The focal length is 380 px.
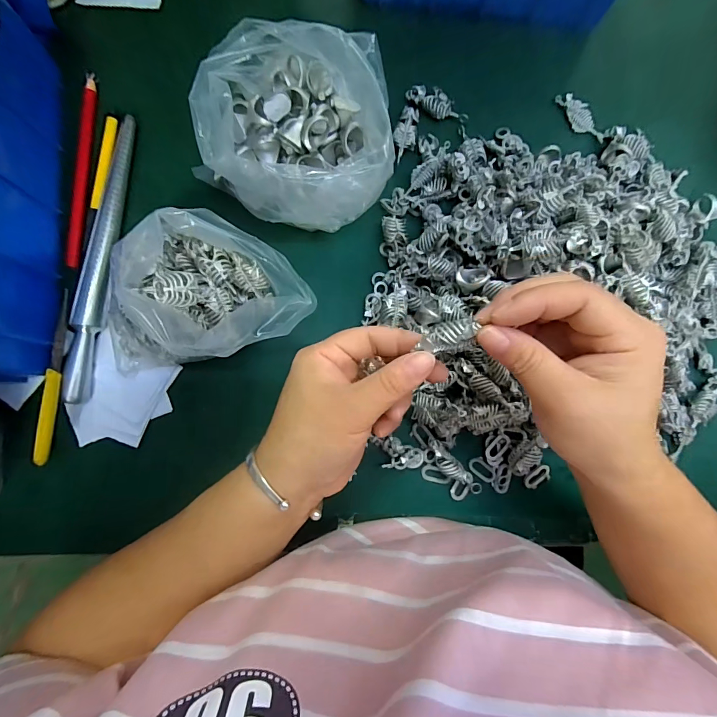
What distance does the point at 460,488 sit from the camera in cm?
31.7

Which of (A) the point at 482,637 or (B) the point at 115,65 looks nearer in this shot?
(A) the point at 482,637

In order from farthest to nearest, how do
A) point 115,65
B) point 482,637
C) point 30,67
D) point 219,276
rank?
1. point 115,65
2. point 30,67
3. point 219,276
4. point 482,637

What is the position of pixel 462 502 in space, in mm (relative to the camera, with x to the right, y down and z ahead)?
(87, 120, 316)

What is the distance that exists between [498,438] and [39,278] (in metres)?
0.39

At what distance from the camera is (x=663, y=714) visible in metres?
0.15

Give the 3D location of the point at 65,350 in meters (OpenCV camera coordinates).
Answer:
(-0.228, -0.006, 0.302)

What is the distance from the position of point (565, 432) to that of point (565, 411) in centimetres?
1.3

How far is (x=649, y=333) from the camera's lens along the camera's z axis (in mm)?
176

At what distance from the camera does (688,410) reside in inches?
12.69

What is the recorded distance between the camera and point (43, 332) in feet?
1.01

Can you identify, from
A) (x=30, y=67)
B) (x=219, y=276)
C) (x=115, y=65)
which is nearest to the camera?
(x=219, y=276)

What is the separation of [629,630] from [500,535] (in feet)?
0.29

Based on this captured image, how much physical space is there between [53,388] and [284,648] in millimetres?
250

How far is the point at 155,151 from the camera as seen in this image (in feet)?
1.12

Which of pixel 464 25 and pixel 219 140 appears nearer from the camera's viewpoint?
pixel 219 140

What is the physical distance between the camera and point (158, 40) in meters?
0.34

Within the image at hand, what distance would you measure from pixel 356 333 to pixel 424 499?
6.68 inches

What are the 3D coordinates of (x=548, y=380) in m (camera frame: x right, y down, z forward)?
(0.094, 0.011, 0.187)

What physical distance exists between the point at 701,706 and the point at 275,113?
0.41 metres

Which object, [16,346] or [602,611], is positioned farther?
[16,346]

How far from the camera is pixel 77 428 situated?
0.31m

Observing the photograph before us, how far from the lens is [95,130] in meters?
0.33
